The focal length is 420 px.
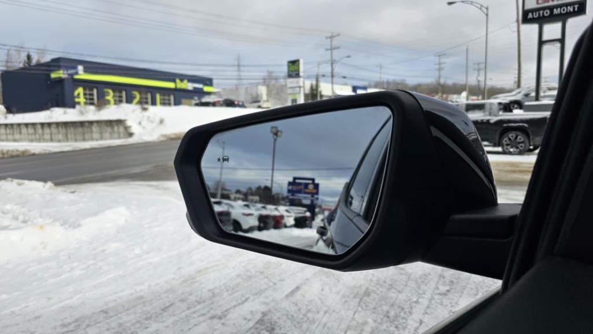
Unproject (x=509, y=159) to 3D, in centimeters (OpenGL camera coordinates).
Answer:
(715, 24, -1398)

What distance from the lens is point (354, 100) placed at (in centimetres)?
136

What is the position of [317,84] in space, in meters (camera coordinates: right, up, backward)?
(2.83, 11.29, -57.50)

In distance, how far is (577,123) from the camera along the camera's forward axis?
0.93m

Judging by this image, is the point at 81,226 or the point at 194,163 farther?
the point at 81,226

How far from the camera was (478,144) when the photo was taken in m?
1.19

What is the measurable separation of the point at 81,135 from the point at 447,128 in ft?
135

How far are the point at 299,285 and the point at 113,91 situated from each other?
60.2 meters

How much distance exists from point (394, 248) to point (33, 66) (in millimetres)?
63036

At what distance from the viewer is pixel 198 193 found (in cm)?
180

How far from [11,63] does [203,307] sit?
63.9 metres

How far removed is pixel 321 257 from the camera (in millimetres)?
1351

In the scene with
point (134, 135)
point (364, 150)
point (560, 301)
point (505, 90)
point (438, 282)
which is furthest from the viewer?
point (134, 135)

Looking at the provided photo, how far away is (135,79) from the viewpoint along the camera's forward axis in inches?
2344

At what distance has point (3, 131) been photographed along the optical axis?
118 feet

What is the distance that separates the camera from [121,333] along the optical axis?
10.0 ft

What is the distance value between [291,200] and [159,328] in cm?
202

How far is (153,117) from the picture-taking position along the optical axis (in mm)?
40031

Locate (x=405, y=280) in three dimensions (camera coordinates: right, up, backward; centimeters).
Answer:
(104, -109, -400)

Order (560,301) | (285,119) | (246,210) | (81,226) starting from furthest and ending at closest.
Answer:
(81,226)
(246,210)
(285,119)
(560,301)

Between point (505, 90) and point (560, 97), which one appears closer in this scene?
point (560, 97)

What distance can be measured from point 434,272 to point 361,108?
333cm

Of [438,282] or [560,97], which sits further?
[438,282]
